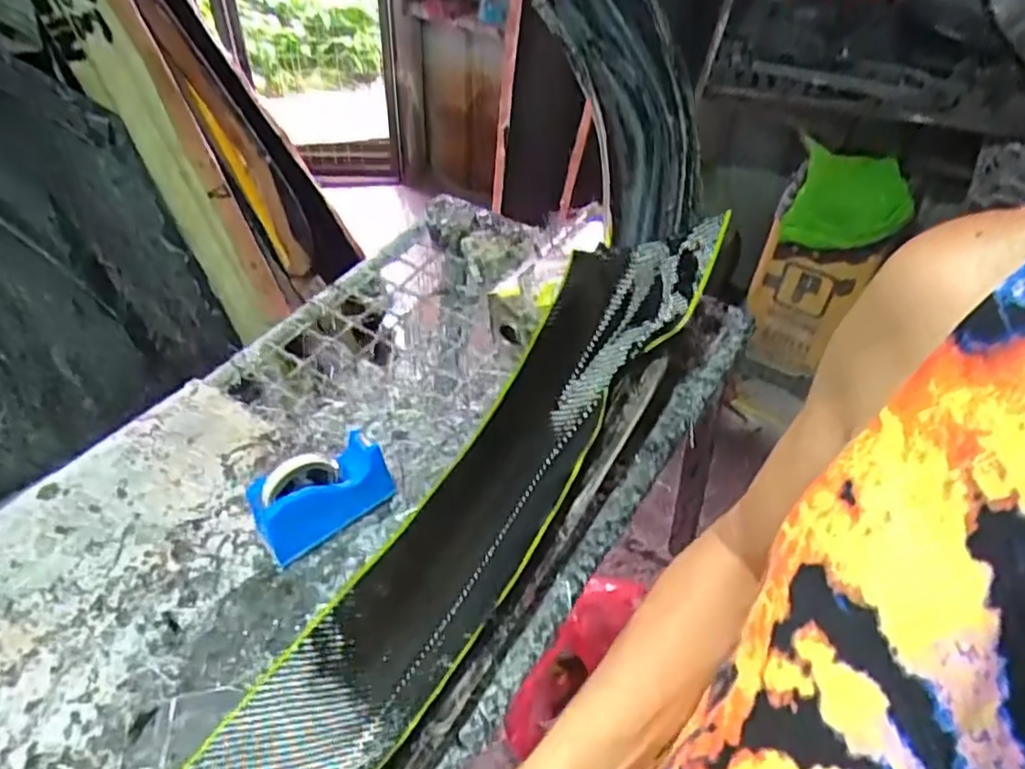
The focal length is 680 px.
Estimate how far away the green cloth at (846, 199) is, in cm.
169.9
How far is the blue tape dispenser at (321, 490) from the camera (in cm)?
79.6
